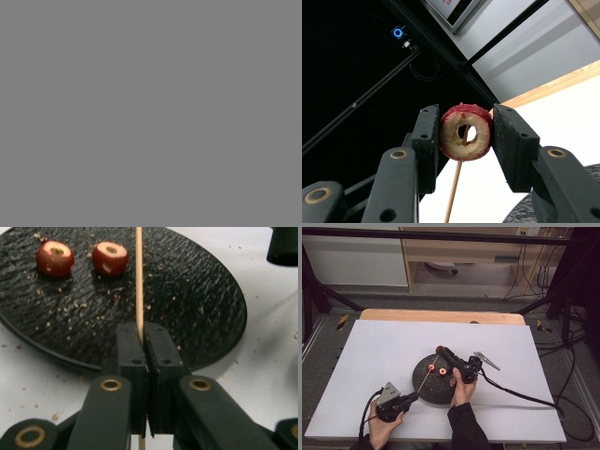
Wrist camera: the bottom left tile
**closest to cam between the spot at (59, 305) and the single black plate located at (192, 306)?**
spot at (59, 305)

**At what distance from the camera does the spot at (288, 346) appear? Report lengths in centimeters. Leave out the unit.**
23.3

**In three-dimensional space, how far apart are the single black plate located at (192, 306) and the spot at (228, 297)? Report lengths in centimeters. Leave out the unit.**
3.3

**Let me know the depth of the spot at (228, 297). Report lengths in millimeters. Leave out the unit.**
225

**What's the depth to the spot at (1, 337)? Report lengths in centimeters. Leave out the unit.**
15.7

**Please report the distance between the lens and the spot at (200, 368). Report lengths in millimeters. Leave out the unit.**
159

